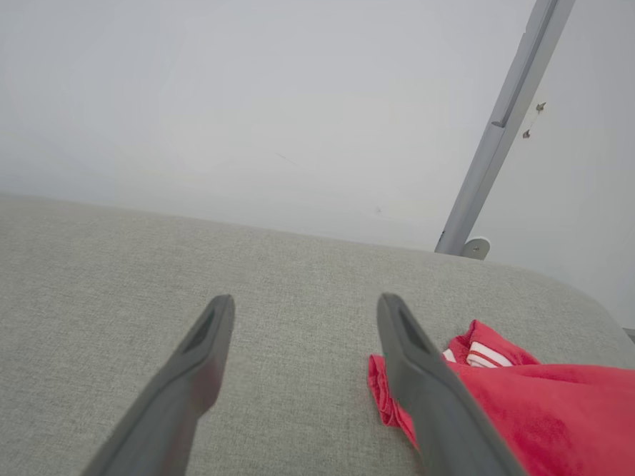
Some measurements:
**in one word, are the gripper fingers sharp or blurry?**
blurry

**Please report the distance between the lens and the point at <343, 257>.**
37.3 cm.

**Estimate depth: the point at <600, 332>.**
34.6 cm.

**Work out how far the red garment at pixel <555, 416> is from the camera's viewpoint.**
18.6 cm.

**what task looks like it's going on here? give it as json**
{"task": "handling a piece of red cloth, possibly to pick it up or fold it"}

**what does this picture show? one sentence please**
two dark gripper fingers reach over a flat grey surface with a piece of red fabric with white stripes at the lower right and a pale wall behind.

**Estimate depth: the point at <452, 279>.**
37.3 cm.

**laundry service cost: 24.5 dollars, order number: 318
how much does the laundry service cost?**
the laundry service costs 24.5 dollars.

